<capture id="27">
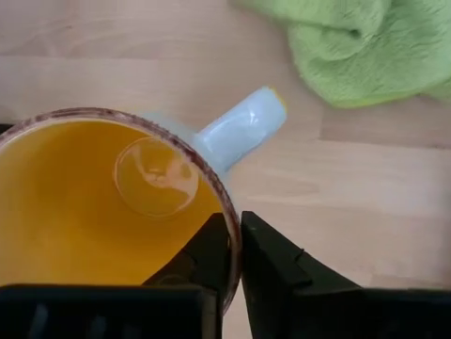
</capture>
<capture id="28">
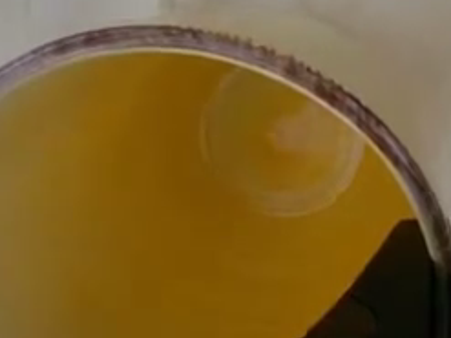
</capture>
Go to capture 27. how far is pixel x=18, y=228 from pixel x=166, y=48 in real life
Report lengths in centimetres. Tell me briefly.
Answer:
Straight-line distance, pixel x=166, y=48 to pixel x=18, y=228: 14.6 centimetres.
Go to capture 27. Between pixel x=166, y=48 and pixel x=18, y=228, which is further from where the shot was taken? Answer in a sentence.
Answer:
Between pixel x=18, y=228 and pixel x=166, y=48, the one lying at greater depth is pixel x=166, y=48.
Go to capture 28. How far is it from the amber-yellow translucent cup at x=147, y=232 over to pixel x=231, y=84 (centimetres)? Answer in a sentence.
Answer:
The amber-yellow translucent cup at x=147, y=232 and pixel x=231, y=84 sit about 4.5 centimetres from each other.
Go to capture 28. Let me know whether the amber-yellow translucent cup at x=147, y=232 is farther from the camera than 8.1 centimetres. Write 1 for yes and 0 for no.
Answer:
1
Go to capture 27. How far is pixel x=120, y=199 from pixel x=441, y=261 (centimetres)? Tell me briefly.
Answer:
Going straight from pixel x=120, y=199 to pixel x=441, y=261 covers 20.8 centimetres.
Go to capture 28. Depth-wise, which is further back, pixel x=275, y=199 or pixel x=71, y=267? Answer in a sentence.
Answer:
Comparing pixel x=275, y=199 with pixel x=71, y=267, the object at greater depth is pixel x=275, y=199.
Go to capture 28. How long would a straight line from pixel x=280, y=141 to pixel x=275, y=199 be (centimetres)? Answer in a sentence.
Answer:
A string stretched from pixel x=280, y=141 to pixel x=275, y=199 would measure 1.7 centimetres.
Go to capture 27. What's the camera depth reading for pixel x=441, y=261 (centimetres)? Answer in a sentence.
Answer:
From where the picture was taken, pixel x=441, y=261 is about 20.8 centimetres away.
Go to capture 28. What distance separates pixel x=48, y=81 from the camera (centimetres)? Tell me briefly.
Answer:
Looking through the camera, pixel x=48, y=81 is about 11.4 centimetres away.
